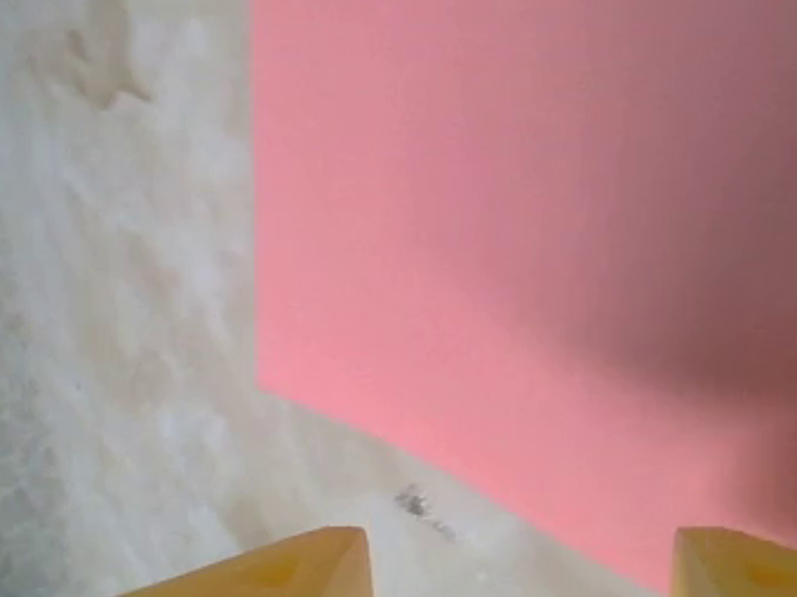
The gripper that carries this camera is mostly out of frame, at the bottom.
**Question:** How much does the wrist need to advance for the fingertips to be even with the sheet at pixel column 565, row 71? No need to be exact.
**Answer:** 4 cm.

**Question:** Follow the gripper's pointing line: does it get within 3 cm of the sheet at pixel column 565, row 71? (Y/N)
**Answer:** N

